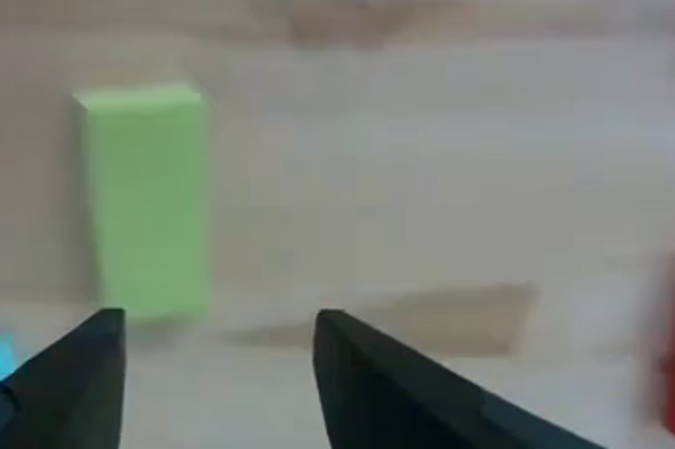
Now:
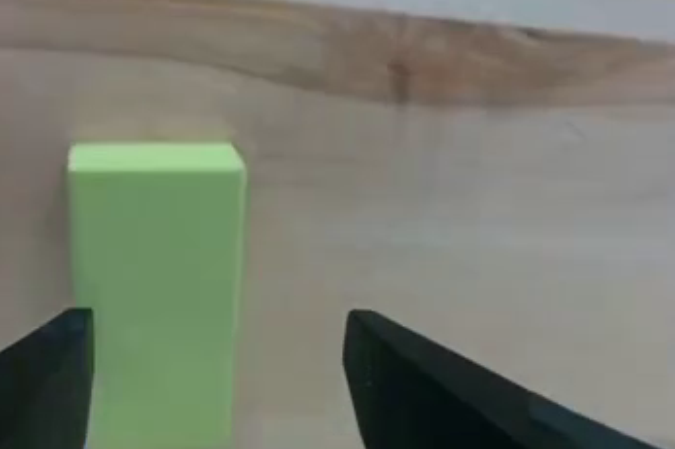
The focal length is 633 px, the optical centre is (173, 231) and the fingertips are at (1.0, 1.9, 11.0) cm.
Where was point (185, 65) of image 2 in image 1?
[152, 31]
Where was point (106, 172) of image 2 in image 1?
[112, 113]
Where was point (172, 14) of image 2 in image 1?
out of view
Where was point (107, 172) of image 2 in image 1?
[113, 112]
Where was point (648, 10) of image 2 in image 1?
out of view
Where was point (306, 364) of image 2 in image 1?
[256, 244]
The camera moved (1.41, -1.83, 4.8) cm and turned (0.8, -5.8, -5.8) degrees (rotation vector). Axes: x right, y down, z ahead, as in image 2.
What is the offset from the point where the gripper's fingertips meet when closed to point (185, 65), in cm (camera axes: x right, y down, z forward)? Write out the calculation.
Same point in image 1: (152, 31)
Lens distortion: small
With the camera's turn undone = (152, 31) rotated by (-0.8, 5.8, 5.8) degrees = (236, 42)
Disparity in x = 236 - 185 = 51 px
Pixels from centre = 236 - 173 = 63 px
Depth = (focal length * move right - pixels from centre * move ahead) / disparity = (633 * 1.41 - 63 * 4.8) / 51 = (892.53 - 302.4) / 51 = 590.13 / 51 = 11.6 cm
Right of the camera = (x - centre x) * depth / focal length = (185 - 173) * 11.6 / 633 = 0.2 cm
Down from the camera = (y - centre y) * depth / focal length = (65 - 231) * 11.6 / 633 = -3.0 cm
Offset = (right, down, depth) - fingertips = (0.2, -3.0, 11.6) - (1.0, 1.9, 11.0) = (-0.8, -4.9, 0.6) cm
Between the fingers? no
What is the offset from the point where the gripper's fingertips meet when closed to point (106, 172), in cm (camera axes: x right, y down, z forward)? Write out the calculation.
Same point in image 1: (112, 113)
Lens distortion: small
With the camera's turn undone = (112, 113) rotated by (-0.8, 5.8, 5.8) degrees = (188, 120)
Disparity in x = 188 - 106 = 82 px
Pixels from centre = 188 - 173 = 15 px
Depth = (focal length * move right - pixels from centre * move ahead) / disparity = (633 * 1.41 - 15 * 4.8) / 82 = (892.53 - 72) / 82 = 820.53 / 82 = 10.0 cm
Right of the camera = (x - centre x) * depth / focal length = (106 - 173) * 10.0 / 633 = -1.1 cm
Down from the camera = (y - centre y) * depth / focal length = (172 - 231) * 10.0 / 633 = -0.9 cm
Offset = (right, down, depth) - fingertips = (-1.1, -0.9, 10.0) - (1.0, 1.9, 11.0) = (-2.1, -2.8, -1.0) cm
Between the fingers? no
